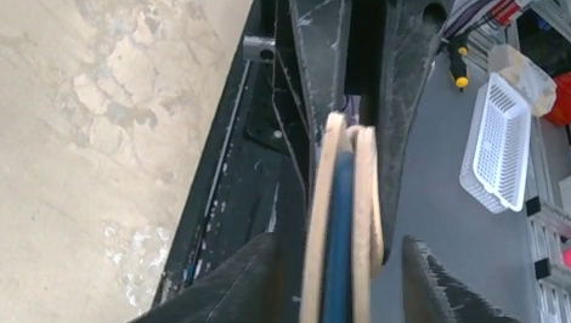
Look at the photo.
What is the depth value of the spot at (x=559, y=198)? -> It's about 2.531 m away.
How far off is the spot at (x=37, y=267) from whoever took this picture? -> Approximately 0.430 m.
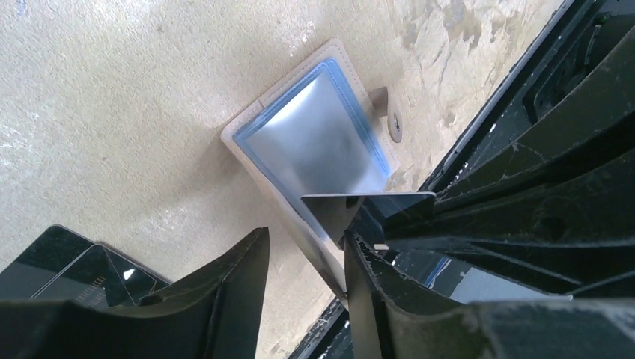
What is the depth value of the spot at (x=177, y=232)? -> It's about 0.169 m away.
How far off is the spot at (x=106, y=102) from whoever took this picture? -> Approximately 0.135 m.
